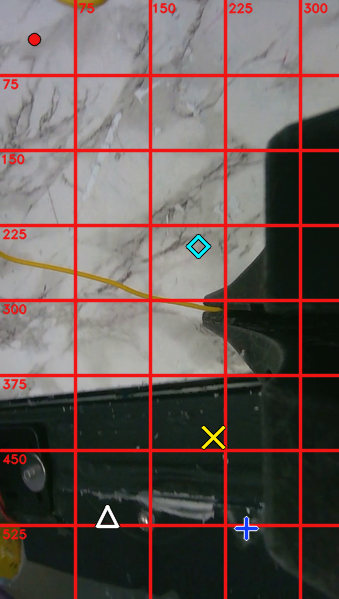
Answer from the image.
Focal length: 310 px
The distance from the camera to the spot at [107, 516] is 209 millimetres.
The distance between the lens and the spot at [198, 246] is 173 millimetres.
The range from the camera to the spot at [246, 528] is 163 millimetres.
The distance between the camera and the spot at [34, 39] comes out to 226 millimetres.
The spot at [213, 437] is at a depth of 173 millimetres.
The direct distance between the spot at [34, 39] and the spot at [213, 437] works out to 304 millimetres.
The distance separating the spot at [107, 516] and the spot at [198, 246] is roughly 192 millimetres.
